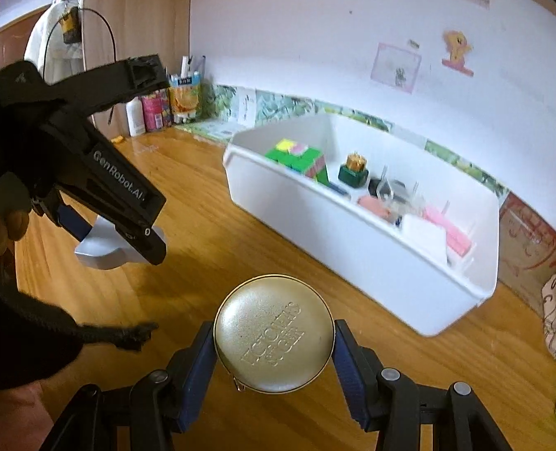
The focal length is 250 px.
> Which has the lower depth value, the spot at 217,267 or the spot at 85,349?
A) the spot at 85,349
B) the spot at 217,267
A) the spot at 85,349
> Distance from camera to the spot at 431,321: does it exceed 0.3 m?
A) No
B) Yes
A) No
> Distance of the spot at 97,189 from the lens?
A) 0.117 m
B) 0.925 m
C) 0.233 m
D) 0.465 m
A) 0.117 m
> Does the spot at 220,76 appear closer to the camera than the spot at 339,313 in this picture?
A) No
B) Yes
A) No
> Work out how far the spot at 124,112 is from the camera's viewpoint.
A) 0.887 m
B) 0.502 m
B) 0.502 m
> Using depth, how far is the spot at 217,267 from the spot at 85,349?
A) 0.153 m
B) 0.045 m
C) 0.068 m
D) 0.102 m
A) 0.153 m
